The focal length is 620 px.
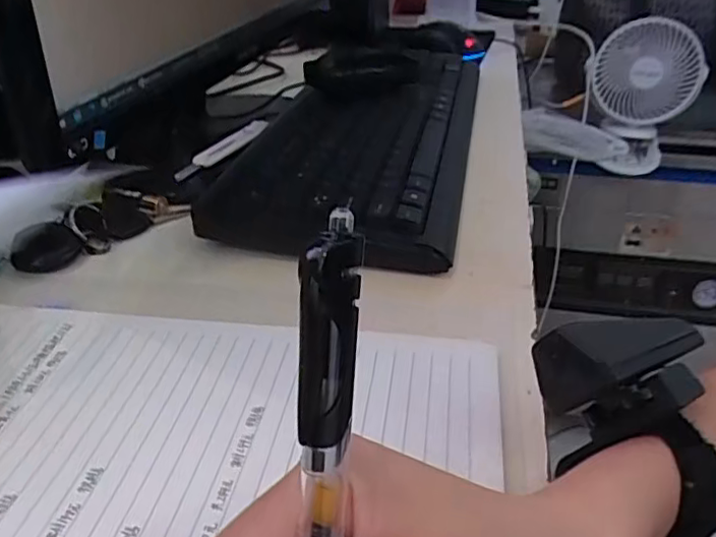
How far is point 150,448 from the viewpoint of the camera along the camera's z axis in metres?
0.255

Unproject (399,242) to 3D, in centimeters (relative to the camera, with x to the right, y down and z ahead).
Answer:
(2.5, -1.6, 37.2)

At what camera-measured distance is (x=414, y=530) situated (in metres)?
0.153

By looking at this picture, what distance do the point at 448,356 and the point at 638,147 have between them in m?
0.736

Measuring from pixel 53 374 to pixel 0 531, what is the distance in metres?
0.085

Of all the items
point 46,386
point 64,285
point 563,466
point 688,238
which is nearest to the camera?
point 563,466

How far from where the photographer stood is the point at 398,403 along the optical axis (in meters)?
0.289

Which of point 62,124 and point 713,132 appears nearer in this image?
point 62,124

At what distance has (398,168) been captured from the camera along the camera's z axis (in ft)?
1.443

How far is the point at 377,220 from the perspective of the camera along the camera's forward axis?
37.6 cm

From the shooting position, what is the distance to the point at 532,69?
1.123 metres

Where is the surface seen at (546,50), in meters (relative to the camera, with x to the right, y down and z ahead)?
(0.335, -0.387, 1.103)

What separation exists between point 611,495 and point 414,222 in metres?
0.214

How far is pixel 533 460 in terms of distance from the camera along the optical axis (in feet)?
0.849

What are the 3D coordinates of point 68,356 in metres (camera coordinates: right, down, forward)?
(-0.142, 0.043, 0.304)

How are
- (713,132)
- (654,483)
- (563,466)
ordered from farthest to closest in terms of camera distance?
(713,132)
(563,466)
(654,483)

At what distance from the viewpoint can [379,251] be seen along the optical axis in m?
0.377

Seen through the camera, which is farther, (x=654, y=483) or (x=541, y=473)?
(x=541, y=473)

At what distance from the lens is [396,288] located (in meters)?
0.374

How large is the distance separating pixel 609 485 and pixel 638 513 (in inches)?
0.50

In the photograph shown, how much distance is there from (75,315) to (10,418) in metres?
0.071

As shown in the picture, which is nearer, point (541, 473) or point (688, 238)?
point (541, 473)

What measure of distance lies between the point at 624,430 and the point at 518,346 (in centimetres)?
9.8
